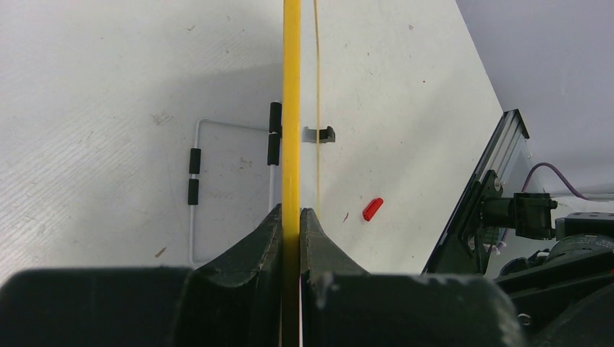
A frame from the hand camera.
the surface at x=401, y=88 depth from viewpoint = 20.5 inches
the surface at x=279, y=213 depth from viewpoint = 5.0 inches
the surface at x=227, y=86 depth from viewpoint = 13.6 inches
